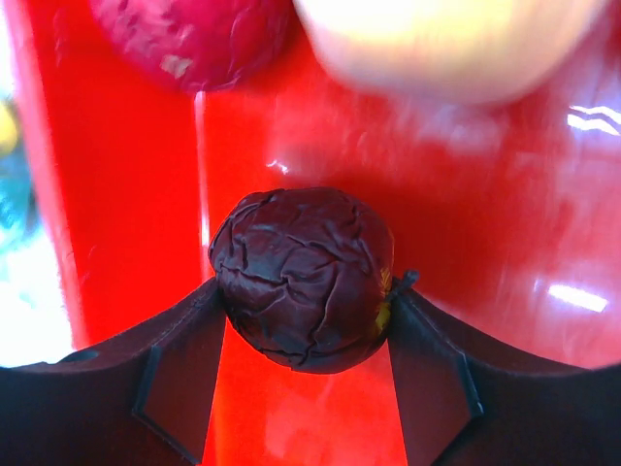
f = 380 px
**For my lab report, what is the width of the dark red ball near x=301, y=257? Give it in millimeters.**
~55 mm

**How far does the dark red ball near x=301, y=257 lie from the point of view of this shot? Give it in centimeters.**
~10.9 cm

